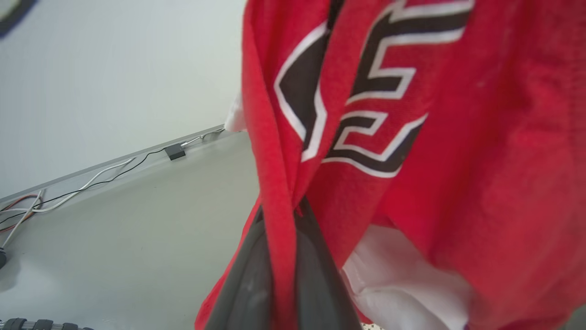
How far back is the surface at 169,113 relative to the surface at 159,52, as seen by the camera? In cm, please.

approximately 7.7 cm

